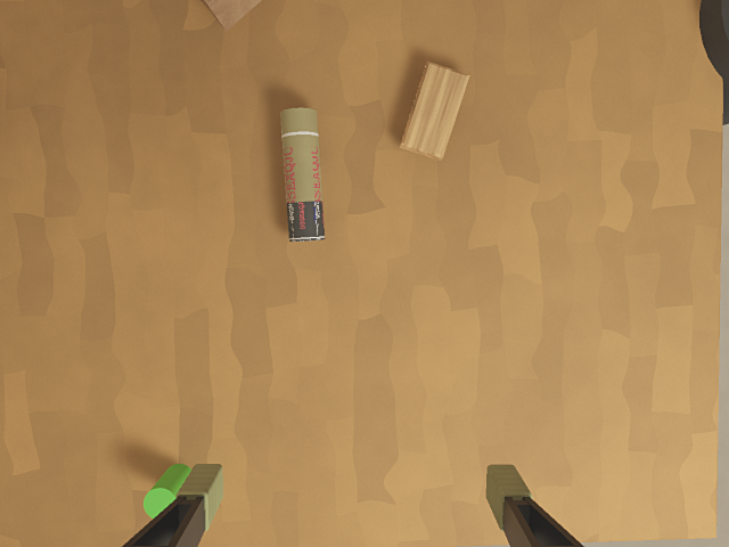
The gap between the jaw tips and the block at [434, 111] is about 18.3 centimeters.
In camera coordinates, the cap at [165, 489] has a depth of 26.3 centimeters.
The separation between the fingertips and the battery at [302, 174] measures 15.5 centimeters.
The move that takes the tool tip to the surface at [262, 340], in its own frame, is 5.0 centimeters left, 0.8 centimeters up and 13.5 centimeters forward.
Aiming the tool tip at the cap at [165, 489] without moving forward requires 9.4 centimeters left and 6.0 centimeters down.
